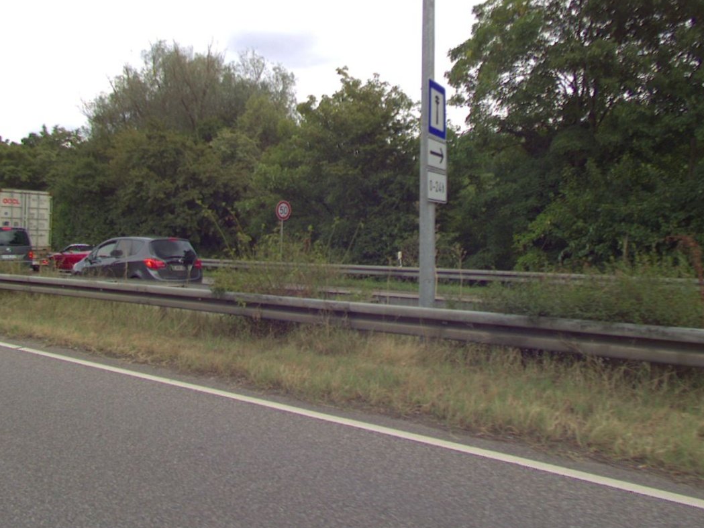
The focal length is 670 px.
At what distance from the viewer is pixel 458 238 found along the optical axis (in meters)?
29.6

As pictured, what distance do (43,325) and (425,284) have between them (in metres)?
6.53

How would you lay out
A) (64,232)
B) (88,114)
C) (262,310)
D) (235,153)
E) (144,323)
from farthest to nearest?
1. (88,114)
2. (235,153)
3. (64,232)
4. (144,323)
5. (262,310)

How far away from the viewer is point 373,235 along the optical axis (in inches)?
1137

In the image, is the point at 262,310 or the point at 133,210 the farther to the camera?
the point at 133,210

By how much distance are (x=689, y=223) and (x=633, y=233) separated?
5.76 ft

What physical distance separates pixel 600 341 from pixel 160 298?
21.0 feet

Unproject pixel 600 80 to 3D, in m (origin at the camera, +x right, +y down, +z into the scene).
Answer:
(8.36, -6.02, 22.84)

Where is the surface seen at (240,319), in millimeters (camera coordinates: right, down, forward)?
(-1493, 713, 8872)

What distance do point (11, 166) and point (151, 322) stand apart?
194 feet

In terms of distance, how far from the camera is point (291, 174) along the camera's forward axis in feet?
103

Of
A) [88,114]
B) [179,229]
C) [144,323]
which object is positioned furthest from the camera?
[88,114]

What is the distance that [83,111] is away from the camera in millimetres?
58986

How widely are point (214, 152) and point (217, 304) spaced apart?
127ft

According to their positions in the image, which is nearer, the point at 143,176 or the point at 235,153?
the point at 143,176

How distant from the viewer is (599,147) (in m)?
23.6

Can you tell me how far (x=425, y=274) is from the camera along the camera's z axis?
7.26 m

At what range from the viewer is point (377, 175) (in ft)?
95.0

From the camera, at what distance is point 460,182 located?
31323mm

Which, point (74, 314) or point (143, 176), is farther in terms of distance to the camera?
point (143, 176)

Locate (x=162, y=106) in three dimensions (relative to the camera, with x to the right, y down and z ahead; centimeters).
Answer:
(-1601, -1292, 5512)

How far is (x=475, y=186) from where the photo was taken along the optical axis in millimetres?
29752

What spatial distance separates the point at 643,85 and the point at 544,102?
3.27m
